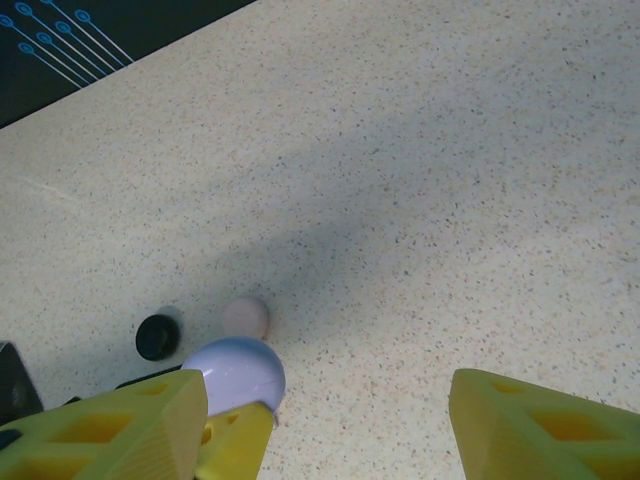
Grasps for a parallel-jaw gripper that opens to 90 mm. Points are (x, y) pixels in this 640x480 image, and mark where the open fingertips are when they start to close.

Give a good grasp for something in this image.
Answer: [[155, 371], [167, 306]]

